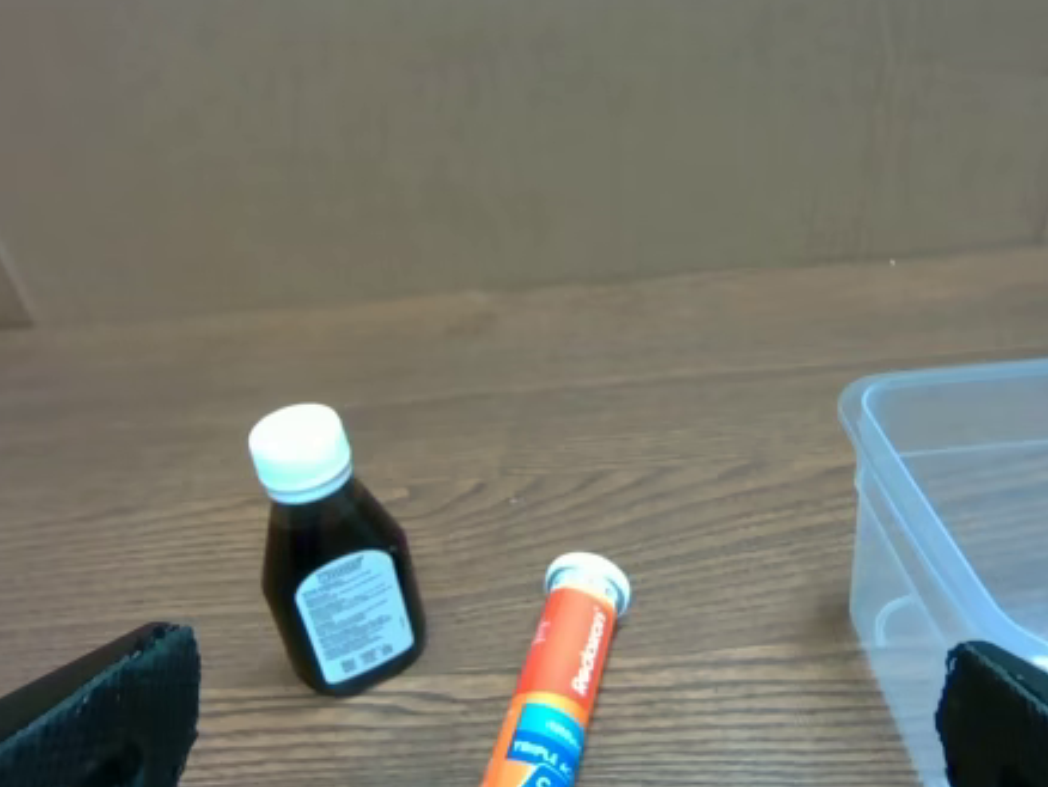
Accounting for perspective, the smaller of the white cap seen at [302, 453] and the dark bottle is the white cap.
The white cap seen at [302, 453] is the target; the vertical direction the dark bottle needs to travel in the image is up.
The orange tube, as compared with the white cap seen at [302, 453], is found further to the right in the image.
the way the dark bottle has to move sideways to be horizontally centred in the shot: right.
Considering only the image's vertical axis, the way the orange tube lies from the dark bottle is down.
